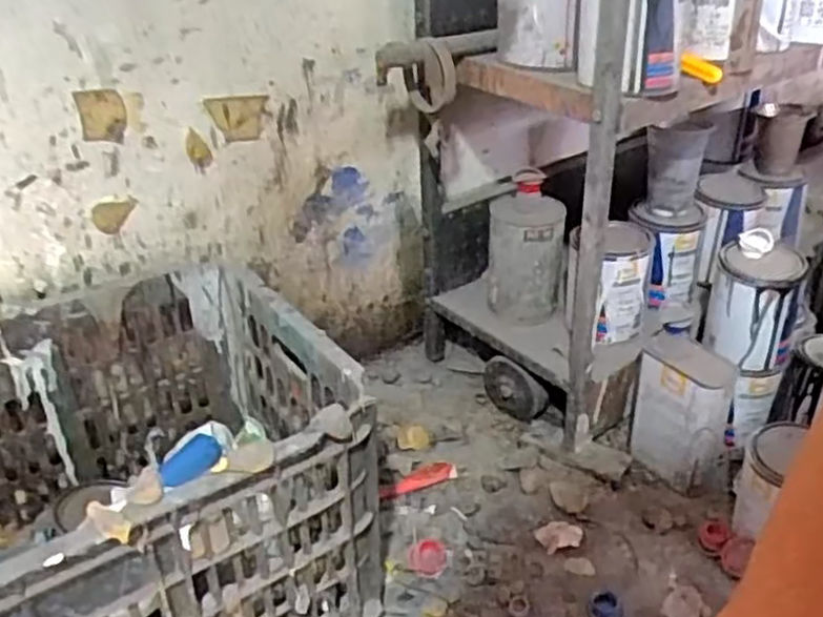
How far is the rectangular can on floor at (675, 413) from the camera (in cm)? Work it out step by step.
Edge pixels: (690, 337), (673, 488)
Physical span ≈ 18.5 cm
Span in pixels = √((690 − 673)² + (488 − 337)²) = 152 px
Focal length ≈ 780 px
Distance from the camera = focal length × physical span / span in pixels = 780 × 18.5 / 152 = 94.9 cm
